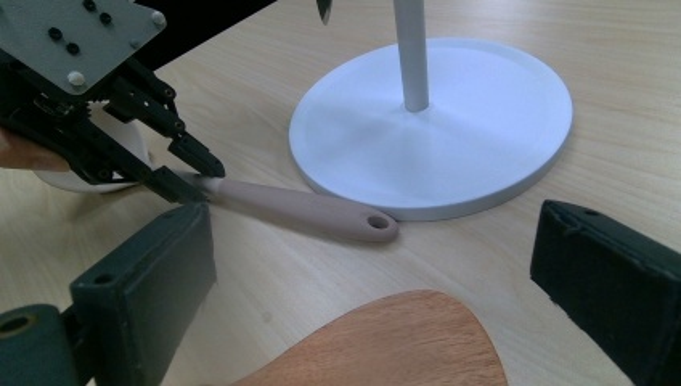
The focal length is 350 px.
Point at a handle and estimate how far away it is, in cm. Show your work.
Pixel: (339, 216)
Edges: (294, 221), (302, 191)
Apparent size = √((302 - 294)² + (221 - 191)²) = 31 px
True size ≈ 2.0 cm
Depth = focal length × true size / apparent size = 350 × 2.0 / 31 = 22.6 cm
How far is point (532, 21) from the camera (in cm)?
34.0
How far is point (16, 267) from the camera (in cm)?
26.6
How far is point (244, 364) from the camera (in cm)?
17.8
